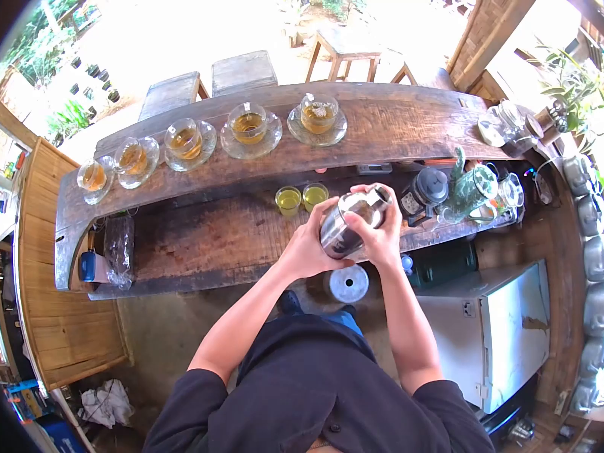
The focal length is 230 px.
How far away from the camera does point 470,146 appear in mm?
545

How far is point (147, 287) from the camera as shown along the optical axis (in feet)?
1.75

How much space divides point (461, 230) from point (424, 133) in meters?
0.34

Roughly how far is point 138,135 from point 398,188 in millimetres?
926

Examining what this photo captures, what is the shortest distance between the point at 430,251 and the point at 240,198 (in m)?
1.06

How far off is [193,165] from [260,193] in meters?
0.22

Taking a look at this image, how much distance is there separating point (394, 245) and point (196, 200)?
21.41 inches

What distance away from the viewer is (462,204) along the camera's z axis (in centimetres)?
53.6

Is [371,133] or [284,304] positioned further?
[284,304]

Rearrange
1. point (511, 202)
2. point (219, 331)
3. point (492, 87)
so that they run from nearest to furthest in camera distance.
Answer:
1. point (219, 331)
2. point (511, 202)
3. point (492, 87)

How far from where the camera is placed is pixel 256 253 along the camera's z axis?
59.2 cm

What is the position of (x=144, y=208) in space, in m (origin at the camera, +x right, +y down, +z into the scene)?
(-0.496, -0.053, 0.614)

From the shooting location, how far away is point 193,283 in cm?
56.0

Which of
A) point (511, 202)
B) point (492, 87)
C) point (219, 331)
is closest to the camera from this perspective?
point (219, 331)

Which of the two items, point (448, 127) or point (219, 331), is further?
point (448, 127)

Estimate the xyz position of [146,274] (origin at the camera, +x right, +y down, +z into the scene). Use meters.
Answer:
(-0.449, 0.138, 0.553)

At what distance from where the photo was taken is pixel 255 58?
0.93 metres

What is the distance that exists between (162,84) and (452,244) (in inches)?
74.42

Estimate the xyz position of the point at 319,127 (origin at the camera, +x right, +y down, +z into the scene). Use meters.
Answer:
(0.036, -0.212, 0.468)

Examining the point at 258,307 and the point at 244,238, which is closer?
the point at 258,307

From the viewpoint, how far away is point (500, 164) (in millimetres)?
637

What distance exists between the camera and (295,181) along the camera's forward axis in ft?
2.15

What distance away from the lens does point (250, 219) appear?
2.021ft
